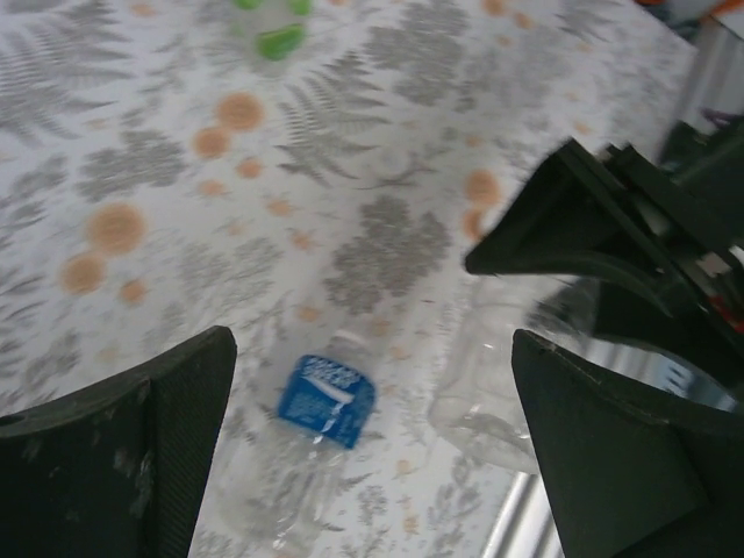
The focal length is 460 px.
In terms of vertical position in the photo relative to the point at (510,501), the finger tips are further up.
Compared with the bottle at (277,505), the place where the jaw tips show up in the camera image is higher.
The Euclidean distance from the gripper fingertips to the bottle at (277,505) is 0.239 m.
